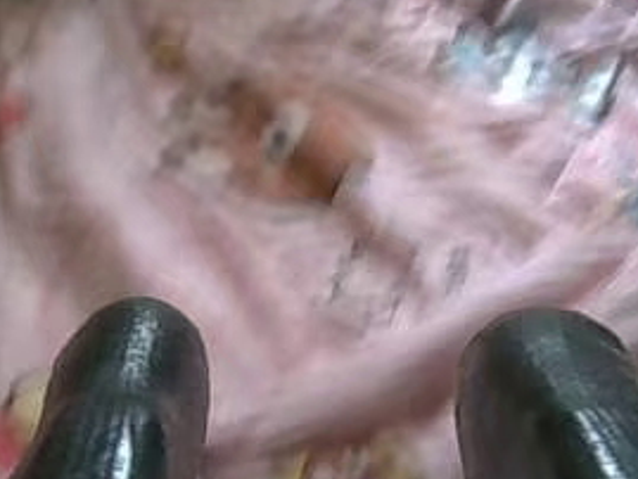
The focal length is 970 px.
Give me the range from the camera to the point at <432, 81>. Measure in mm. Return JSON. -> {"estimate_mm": 872}
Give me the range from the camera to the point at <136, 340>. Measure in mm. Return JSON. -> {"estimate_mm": 93}
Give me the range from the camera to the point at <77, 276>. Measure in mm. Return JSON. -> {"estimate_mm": 589}
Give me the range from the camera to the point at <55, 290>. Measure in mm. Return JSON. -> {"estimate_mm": 582}
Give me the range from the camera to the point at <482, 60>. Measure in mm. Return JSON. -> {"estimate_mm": 912}
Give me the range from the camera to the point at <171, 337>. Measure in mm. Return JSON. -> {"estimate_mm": 97}
